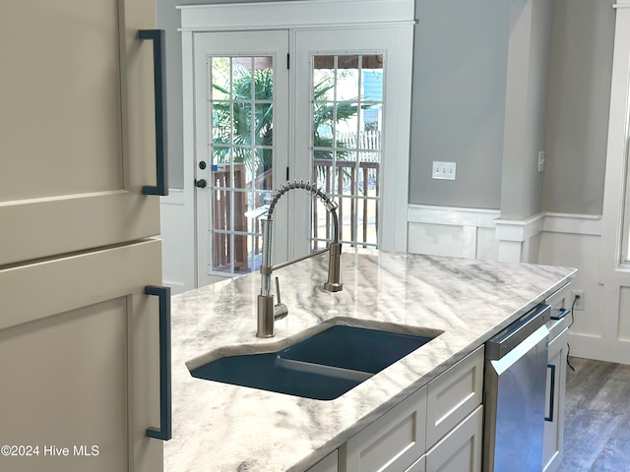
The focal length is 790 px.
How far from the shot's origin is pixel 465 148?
5.21 metres

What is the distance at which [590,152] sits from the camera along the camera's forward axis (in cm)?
506

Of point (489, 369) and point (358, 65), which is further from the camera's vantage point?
point (358, 65)

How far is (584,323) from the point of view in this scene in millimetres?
5160

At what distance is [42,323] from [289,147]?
4.93 meters

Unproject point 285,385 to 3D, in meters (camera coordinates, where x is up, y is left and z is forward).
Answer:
(-0.41, 0.08, 2.15)

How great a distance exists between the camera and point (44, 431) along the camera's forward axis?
0.88 m

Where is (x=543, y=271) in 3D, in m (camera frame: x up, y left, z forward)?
(-0.14, -0.89, 3.07)

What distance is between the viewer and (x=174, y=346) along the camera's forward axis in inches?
80.2

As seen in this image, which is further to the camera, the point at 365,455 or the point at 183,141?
the point at 183,141

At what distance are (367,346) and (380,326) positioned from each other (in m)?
0.08

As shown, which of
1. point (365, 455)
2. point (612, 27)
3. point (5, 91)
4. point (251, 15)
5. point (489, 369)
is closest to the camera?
point (5, 91)

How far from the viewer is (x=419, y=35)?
17.2ft

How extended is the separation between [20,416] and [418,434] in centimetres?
121

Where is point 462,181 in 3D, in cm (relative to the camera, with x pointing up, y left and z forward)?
(36, -98, 523)

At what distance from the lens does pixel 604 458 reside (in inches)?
140

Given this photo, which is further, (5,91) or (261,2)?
(261,2)

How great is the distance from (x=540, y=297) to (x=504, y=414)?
493 mm

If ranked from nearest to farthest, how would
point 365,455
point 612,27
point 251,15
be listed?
point 365,455, point 612,27, point 251,15

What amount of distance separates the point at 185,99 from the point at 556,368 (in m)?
3.91

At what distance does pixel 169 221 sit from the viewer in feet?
20.6

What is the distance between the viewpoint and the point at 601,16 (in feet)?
16.1

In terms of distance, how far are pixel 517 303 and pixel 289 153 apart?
11.1ft
